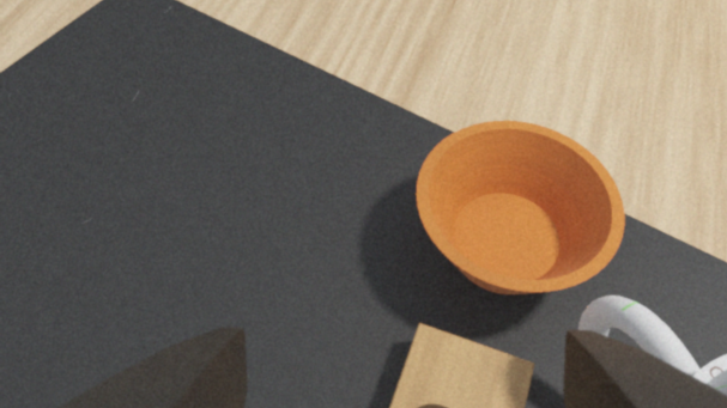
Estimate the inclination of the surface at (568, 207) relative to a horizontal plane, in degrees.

64 degrees

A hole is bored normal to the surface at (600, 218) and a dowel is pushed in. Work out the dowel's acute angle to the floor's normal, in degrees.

65 degrees

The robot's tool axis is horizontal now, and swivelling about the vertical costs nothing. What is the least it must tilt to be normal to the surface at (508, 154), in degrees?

26 degrees

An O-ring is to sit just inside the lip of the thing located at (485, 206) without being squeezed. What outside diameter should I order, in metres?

0.073 meters

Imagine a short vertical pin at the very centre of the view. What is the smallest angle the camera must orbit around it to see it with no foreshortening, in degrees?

55 degrees

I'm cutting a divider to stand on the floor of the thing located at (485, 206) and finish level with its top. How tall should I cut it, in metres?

0.028 meters

